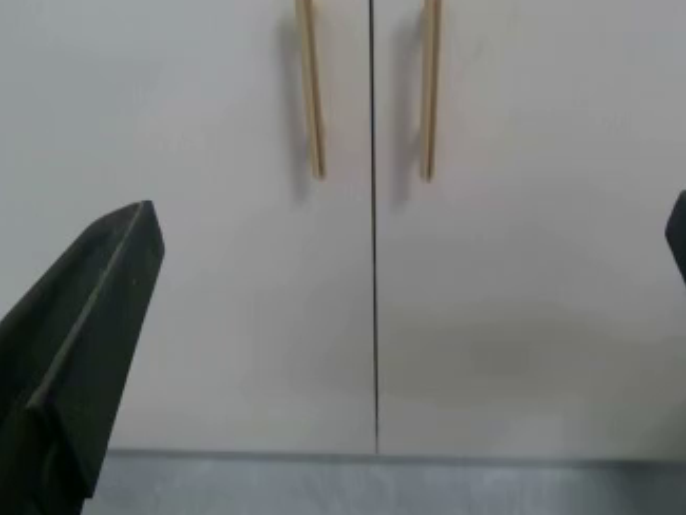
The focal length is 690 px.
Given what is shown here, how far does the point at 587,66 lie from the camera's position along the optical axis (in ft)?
1.458

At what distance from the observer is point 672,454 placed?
81.1cm

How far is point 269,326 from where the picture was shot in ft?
2.166

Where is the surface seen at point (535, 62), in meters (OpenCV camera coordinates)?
(0.126, -0.128, 0.444)

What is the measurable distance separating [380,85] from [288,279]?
0.700 feet

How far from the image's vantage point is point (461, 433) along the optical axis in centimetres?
80.1

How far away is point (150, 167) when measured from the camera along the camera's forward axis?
0.525 m

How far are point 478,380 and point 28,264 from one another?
0.447 metres

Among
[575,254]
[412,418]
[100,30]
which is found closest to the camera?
[100,30]

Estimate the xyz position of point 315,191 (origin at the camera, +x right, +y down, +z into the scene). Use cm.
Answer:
(-2.1, -5.2, 53.5)

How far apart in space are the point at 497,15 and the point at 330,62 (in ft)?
0.361

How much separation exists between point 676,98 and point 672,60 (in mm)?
32

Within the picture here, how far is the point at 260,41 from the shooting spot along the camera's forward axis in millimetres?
444

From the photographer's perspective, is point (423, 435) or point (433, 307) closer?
point (433, 307)

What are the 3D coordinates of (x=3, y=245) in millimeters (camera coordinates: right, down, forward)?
(-289, -10, 594)

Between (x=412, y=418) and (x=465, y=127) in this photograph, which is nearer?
(x=465, y=127)

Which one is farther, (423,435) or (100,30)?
(423,435)

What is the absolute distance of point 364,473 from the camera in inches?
37.16

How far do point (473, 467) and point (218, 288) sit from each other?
0.501 meters

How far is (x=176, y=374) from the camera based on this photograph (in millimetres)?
727

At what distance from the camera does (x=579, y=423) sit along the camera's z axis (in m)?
0.773

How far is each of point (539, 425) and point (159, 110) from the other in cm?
54.3

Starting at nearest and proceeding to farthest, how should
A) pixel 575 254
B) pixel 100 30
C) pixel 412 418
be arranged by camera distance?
pixel 100 30, pixel 575 254, pixel 412 418
